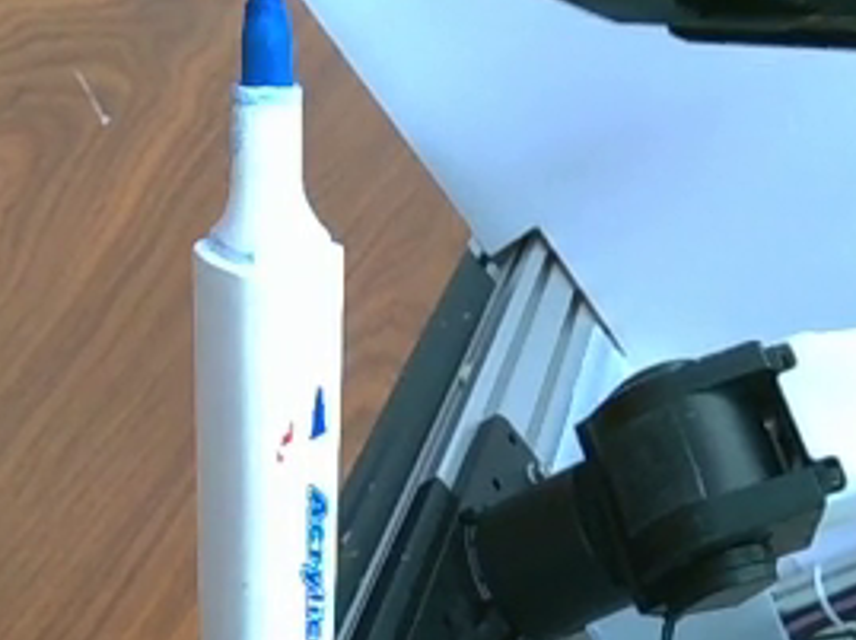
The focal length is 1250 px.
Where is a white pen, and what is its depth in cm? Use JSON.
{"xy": [262, 526], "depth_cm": 10.6}
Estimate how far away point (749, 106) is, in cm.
68.2
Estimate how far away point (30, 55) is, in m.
0.457
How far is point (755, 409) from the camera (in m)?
0.449
